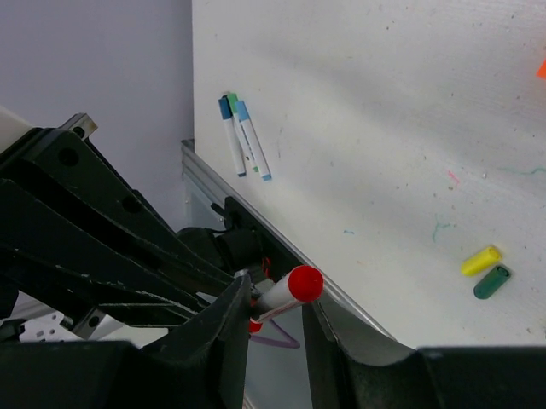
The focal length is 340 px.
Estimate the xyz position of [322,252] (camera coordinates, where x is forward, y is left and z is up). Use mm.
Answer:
(434, -56, -55)

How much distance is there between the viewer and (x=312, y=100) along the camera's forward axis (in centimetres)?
37.5

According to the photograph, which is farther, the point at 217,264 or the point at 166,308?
the point at 217,264

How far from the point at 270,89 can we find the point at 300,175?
11.7 centimetres

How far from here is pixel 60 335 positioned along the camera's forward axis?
410 mm

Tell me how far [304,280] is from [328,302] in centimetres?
1.6

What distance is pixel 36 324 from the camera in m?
0.416

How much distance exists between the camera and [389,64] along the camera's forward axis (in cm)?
28.8

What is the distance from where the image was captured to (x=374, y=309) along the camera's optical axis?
0.383 metres

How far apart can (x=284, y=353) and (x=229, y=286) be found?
1.700 feet

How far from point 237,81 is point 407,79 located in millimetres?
279

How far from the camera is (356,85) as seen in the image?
0.322 m

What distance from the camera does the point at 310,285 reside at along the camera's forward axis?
0.102 m

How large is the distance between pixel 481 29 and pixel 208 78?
16.88 inches

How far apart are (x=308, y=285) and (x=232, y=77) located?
17.99 inches

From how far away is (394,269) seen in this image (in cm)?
34.5

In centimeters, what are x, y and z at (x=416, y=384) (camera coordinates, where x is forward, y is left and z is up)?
(3.7, -1.5, -2.0)

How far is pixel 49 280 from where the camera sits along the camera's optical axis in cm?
14.0

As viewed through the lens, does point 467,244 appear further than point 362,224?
No

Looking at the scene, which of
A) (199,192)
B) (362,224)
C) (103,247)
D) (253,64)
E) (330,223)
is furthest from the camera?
(199,192)

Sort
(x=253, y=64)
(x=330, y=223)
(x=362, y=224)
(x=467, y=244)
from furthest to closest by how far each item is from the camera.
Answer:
(x=253, y=64) > (x=330, y=223) > (x=362, y=224) > (x=467, y=244)

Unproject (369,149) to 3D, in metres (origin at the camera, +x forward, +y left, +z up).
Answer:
(0.329, -0.088, 0.059)
